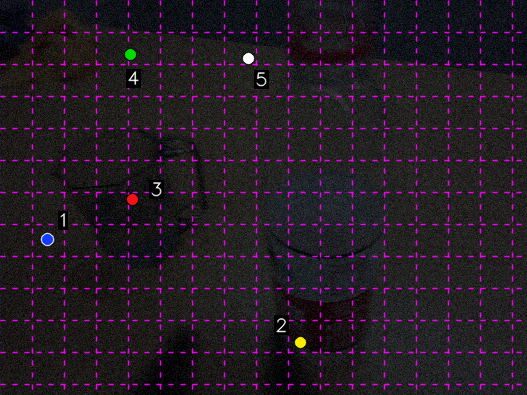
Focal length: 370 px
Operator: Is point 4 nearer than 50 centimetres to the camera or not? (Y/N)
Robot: N
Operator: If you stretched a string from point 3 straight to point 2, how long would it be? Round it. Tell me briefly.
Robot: Point 3 and point 2 sit about 16 centimetres from each other.
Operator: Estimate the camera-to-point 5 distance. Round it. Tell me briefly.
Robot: Point 5 sits 68 centimetres from the camera.
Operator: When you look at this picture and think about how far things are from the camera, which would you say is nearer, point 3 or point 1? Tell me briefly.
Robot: In the depth comparison of point 3 and point 1, the closer one is point 3.
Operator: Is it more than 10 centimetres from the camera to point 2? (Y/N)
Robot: Y
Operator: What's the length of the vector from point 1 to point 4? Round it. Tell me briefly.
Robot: The real-world distance between point 1 and point 4 is approximately 49 centimetres.
